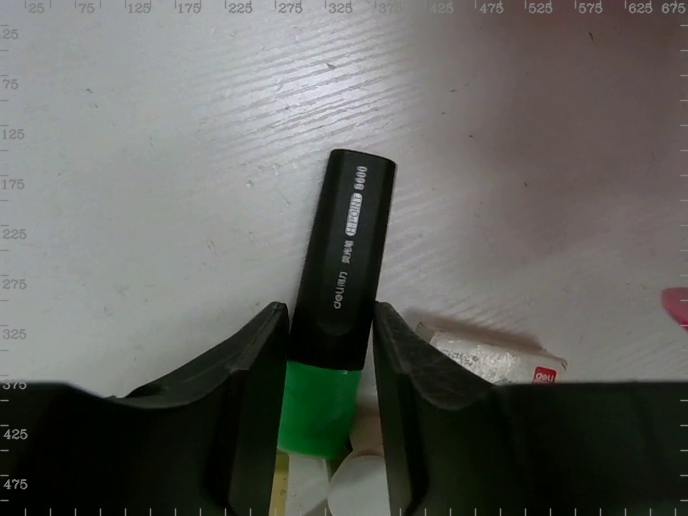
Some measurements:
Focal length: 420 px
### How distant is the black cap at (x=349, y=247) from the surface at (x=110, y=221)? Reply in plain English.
Close to 0.083 meters.

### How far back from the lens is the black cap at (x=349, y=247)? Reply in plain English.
Maybe 0.141 meters.

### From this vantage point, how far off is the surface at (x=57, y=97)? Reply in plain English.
Looks like 0.138 meters.

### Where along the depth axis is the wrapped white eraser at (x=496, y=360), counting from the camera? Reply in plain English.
It's about 0.149 meters away.

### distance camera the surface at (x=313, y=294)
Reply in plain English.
Close to 0.140 meters.

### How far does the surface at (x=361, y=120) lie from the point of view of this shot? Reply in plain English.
Depth: 0.150 meters.

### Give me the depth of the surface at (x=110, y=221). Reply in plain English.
I'd say 0.143 meters.

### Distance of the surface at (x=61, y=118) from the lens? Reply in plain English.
Its depth is about 0.139 meters.

